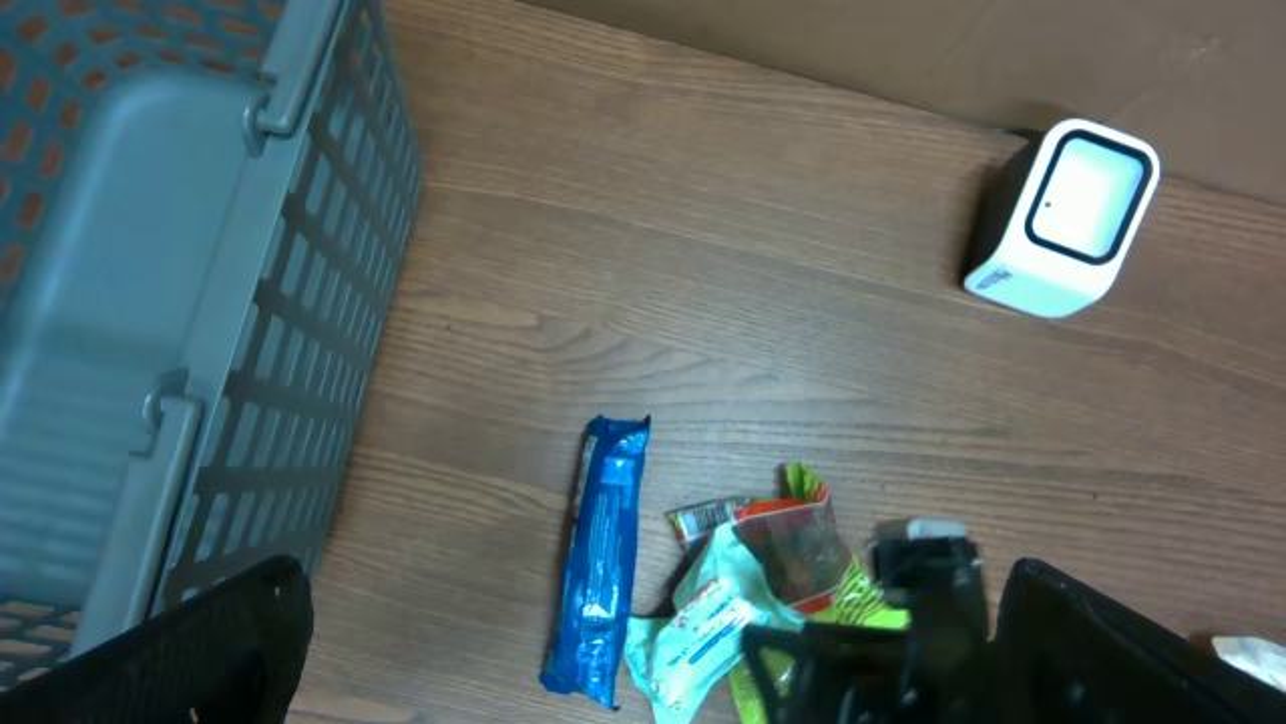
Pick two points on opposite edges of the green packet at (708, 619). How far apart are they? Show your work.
Physical size ≈ 11.5 cm
Opposite edges: (635, 682), (762, 574)
Size in the image = √((762 − 635)² + (682 − 574)²) = 167 px
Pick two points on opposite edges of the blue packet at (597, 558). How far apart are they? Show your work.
Physical size ≈ 4.4 cm
Opposite edges: (569, 554), (634, 564)
Size in the image = √((634 − 569)² + (564 − 554)²) = 66 px
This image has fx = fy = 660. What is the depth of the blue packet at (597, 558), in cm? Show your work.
Distance = focal length × physical size ÷ size in the image = 660 × 4.4 ÷ 66 = 44.0 cm
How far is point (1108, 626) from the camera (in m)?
0.069
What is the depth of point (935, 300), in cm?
52.6
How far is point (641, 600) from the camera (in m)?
0.463
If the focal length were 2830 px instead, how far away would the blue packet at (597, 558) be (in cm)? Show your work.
Distance = focal length × physical size ÷ size in the image = 2830 × 4.4 ÷ 66 = 188.7 cm
